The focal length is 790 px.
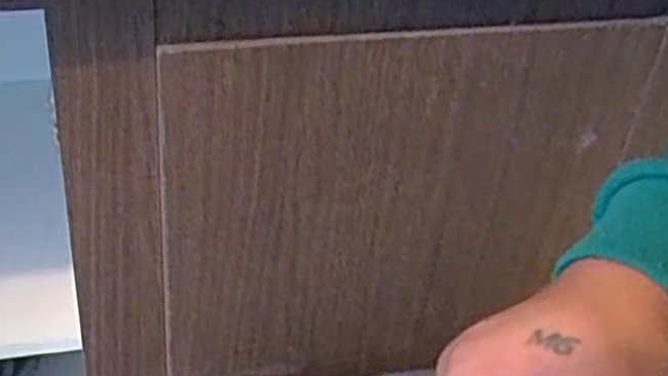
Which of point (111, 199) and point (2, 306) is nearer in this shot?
point (111, 199)

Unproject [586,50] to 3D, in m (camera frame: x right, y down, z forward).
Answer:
(0.153, -0.085, 0.501)

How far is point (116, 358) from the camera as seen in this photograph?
59.6cm

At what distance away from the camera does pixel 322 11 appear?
17.89 inches

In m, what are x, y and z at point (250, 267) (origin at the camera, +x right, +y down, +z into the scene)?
(-0.058, 0.054, 0.544)

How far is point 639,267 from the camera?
0.340 meters

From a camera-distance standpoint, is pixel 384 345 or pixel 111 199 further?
pixel 384 345

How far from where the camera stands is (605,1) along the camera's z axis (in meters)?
0.494

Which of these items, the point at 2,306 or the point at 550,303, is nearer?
the point at 550,303

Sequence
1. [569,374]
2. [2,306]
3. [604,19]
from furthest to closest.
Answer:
1. [2,306]
2. [604,19]
3. [569,374]

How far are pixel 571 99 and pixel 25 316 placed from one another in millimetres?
494

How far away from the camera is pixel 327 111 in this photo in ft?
1.560

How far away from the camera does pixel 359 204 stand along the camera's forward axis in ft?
1.726

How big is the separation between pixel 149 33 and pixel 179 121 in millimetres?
55

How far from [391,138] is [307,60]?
0.083 meters

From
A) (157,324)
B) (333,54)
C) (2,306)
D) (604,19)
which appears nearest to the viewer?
(333,54)

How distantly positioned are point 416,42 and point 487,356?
0.205m

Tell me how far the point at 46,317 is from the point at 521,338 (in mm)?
504

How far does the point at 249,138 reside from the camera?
1.556 feet

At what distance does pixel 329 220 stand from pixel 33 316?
32.8 centimetres

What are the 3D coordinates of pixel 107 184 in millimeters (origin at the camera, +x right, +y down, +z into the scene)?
(-146, -2, 498)

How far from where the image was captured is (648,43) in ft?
1.678

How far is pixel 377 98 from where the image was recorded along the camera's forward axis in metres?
0.479
